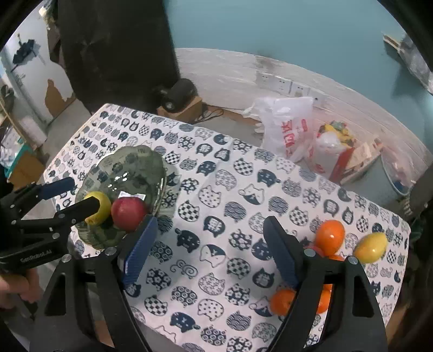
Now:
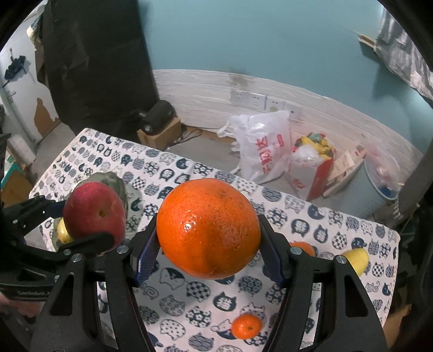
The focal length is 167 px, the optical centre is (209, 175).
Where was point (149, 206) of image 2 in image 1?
[188, 181]
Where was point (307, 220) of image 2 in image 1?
[337, 201]
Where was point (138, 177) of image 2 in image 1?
[172, 152]
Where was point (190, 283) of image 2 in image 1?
[231, 260]
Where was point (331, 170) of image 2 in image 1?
[350, 159]
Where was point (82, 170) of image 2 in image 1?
[105, 145]
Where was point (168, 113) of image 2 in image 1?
[190, 92]
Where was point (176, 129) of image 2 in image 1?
[197, 107]
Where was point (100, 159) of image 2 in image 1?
[125, 133]
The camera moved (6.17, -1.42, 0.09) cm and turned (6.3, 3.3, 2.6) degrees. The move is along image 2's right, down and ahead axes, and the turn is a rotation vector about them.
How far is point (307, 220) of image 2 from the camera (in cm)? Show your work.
Match in image 1: (337, 201)
Lens distortion: too large to triangulate
Depth ≈ 27.3 cm
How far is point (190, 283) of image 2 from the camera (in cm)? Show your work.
Match in image 1: (231, 260)
Lens distortion: too large to triangulate
Depth ≈ 23.8 cm
